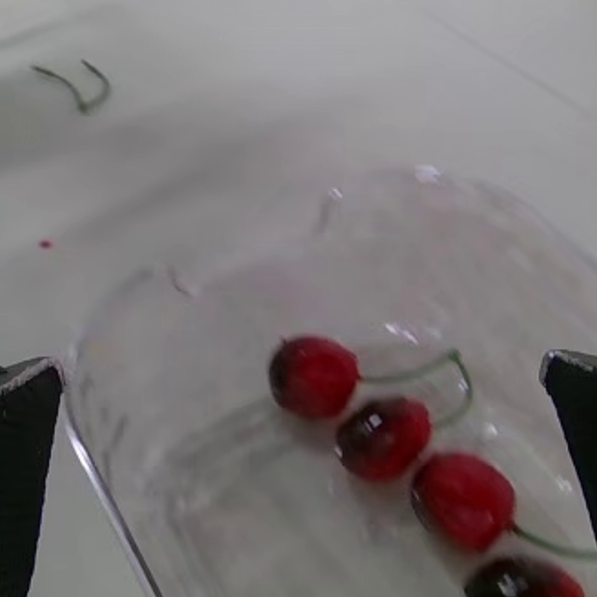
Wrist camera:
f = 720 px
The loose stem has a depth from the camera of 15.5 inches.
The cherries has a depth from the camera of 8.8 inches.
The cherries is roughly 1.2 inches across.
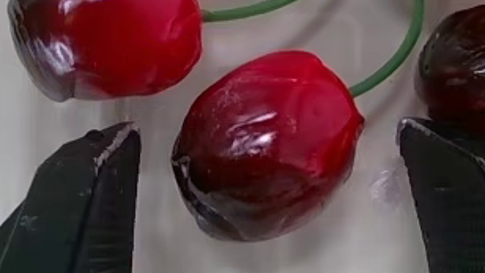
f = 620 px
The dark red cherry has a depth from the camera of 3.5 inches.
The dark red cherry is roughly 1.1 inches across.
